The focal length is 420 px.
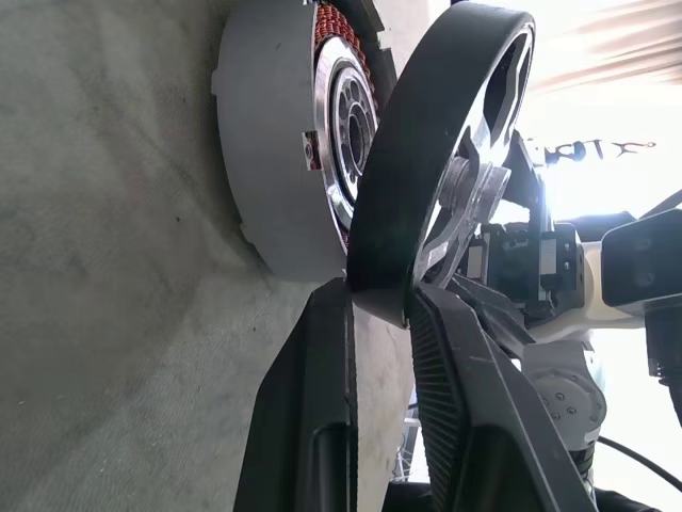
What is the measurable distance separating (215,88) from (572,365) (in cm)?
21.7

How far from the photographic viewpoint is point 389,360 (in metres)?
0.253

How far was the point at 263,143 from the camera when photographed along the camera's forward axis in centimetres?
9.9

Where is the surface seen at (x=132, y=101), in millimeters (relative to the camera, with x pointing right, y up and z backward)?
(-41, 32, -83)

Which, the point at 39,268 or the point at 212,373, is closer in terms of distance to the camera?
the point at 39,268

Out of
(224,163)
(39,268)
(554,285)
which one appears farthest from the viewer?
(554,285)

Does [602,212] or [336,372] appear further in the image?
[602,212]

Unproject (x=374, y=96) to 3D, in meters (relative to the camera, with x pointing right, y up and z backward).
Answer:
(0.013, 0.064, -0.165)

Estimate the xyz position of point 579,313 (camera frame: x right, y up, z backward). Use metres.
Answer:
(0.116, -0.025, -0.205)

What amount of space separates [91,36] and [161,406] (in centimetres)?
7.2

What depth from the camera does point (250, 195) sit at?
10.5cm

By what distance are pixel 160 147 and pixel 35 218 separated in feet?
0.105

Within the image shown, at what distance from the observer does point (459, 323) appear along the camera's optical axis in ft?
0.246

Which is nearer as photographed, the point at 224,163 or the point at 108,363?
the point at 108,363

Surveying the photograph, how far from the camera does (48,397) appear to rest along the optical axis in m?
0.066

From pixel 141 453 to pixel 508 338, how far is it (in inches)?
6.03

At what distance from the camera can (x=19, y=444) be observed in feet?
0.202

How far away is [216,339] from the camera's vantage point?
0.106 m

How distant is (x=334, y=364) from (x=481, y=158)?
0.090 metres

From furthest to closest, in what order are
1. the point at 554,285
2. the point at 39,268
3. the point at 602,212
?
the point at 602,212 → the point at 554,285 → the point at 39,268

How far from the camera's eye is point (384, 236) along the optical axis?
8.8cm

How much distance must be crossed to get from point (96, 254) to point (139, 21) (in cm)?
4.9

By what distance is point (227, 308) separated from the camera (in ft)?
0.362
